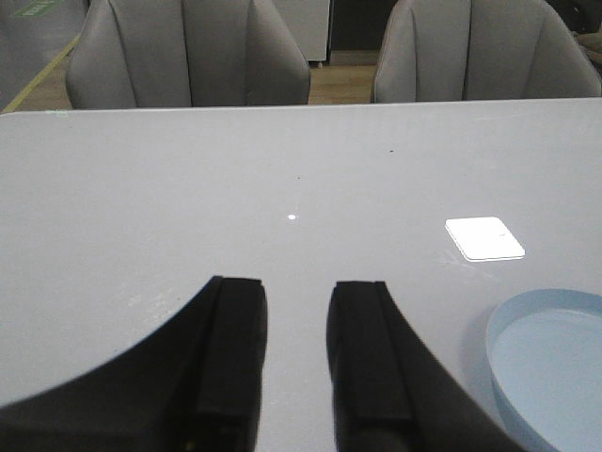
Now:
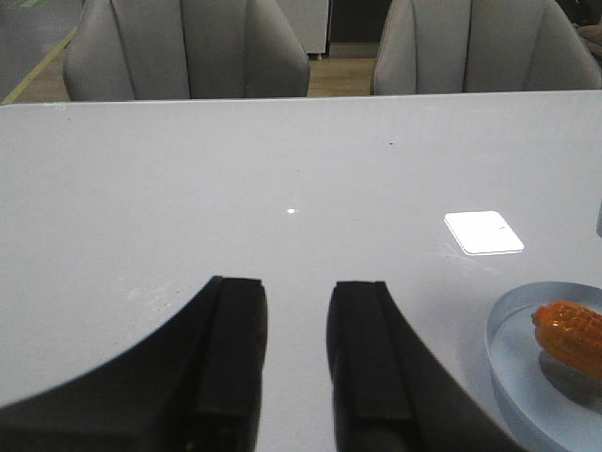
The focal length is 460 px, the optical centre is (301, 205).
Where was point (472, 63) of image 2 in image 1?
[472, 71]
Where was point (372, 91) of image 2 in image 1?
[372, 99]
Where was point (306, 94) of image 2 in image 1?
[307, 102]
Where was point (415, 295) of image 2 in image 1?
[415, 302]
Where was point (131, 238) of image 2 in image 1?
[132, 245]
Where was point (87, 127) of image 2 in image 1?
[89, 134]
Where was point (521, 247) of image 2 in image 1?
[522, 253]
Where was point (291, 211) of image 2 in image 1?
[291, 217]
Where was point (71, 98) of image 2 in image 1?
[73, 106]
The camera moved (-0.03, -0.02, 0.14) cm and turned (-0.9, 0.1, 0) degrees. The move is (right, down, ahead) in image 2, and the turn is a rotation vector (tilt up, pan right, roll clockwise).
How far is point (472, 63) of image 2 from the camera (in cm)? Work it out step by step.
Match in image 1: (472, 71)
Lens distortion: small
Corrected for the turn = (472, 71) rotated by (0.9, -0.1, 0) degrees = (472, 63)
Parallax in x = 472 - 472 = 0 px, too small to triangulate
Estimated depth ≈ 103.6 cm
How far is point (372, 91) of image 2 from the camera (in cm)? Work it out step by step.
Match in image 1: (372, 99)
Lens distortion: small
Corrected for the turn = (372, 99) rotated by (0.9, -0.1, 0) degrees = (371, 91)
Parallax in x = 371 - 372 = -1 px, too small to triangulate
Estimated depth ≈ 93.5 cm
